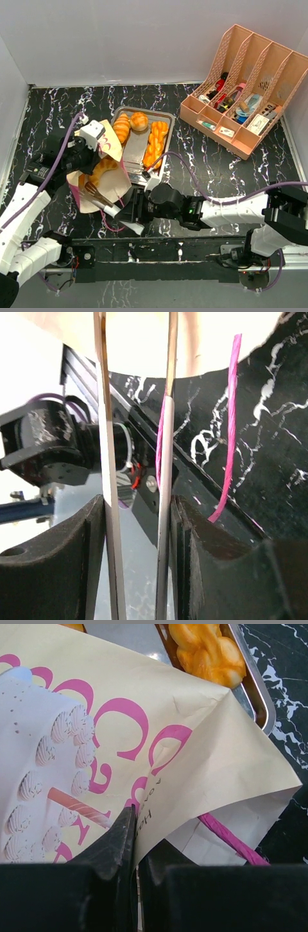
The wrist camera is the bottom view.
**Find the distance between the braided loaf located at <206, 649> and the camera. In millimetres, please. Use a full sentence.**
Looking through the camera, the braided loaf located at <206, 649> is about 311 millimetres away.

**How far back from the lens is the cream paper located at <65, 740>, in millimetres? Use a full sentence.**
The depth of the cream paper located at <65, 740> is 150 millimetres.

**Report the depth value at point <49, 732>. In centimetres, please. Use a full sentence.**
Point <49, 732> is at a depth of 14.7 centimetres.

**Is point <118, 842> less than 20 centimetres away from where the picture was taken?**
yes

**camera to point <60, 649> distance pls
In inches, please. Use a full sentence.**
Point <60, 649> has a depth from the camera of 6.6 inches.

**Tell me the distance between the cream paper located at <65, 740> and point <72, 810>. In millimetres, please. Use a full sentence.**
The real-world distance between the cream paper located at <65, 740> and point <72, 810> is approximately 38 millimetres.

